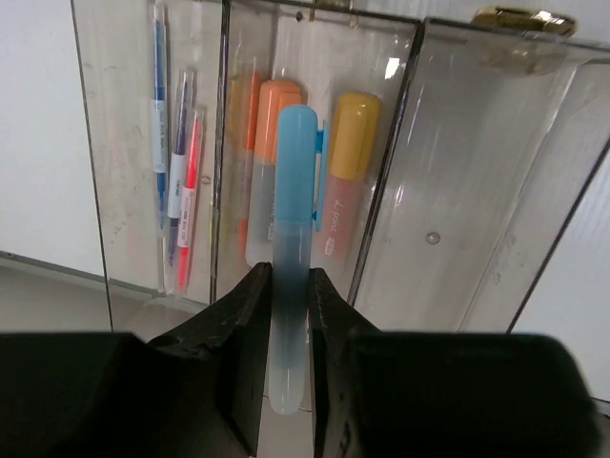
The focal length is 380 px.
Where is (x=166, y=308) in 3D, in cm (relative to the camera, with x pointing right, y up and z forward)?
(-12.0, -6.6, 32.3)

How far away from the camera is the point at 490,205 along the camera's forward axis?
21.8cm

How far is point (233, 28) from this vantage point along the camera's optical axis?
0.16m

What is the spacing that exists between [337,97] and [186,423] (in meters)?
0.20

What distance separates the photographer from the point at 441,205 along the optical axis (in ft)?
0.74

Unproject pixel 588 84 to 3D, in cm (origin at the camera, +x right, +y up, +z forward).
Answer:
(13.9, 7.3, 18.2)

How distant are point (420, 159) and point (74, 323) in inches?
13.24

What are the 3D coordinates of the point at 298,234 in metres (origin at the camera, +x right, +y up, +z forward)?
(-0.002, -0.001, 0.130)

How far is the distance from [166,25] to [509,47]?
0.614 feet

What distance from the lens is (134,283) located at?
12.71 inches

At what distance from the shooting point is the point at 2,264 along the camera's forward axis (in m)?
0.38

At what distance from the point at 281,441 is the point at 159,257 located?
166 mm

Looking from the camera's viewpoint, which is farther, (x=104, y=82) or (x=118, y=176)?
(x=118, y=176)

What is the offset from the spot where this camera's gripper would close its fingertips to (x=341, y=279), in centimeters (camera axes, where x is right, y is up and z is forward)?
(3.2, -1.6, 11.6)

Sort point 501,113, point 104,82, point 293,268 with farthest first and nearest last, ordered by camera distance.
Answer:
1. point 104,82
2. point 501,113
3. point 293,268

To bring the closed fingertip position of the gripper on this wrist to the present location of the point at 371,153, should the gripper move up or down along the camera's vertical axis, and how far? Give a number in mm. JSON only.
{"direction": "up", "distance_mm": 62}

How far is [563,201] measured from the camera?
207 mm

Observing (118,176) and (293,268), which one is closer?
(293,268)

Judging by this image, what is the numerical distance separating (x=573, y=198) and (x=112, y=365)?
241mm

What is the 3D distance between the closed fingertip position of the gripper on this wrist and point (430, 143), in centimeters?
12.0

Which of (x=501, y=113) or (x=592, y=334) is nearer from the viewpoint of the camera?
(x=501, y=113)

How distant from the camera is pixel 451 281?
0.802 feet

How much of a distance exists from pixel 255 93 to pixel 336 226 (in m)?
0.10

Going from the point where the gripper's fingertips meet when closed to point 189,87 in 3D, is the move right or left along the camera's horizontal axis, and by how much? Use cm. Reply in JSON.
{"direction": "left", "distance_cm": 6.6}

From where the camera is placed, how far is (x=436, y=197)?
0.733 feet

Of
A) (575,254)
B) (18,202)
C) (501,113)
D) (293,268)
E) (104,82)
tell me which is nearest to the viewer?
(293,268)

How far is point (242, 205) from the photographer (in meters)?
0.26
